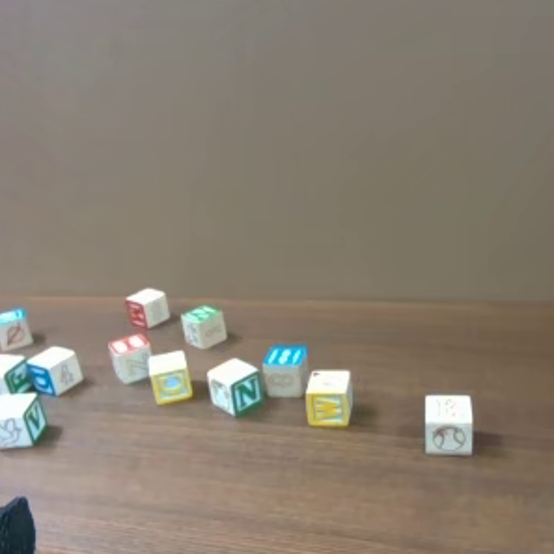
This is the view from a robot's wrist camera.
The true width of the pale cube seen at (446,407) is 30 mm.
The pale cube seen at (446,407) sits 402 mm from the camera.
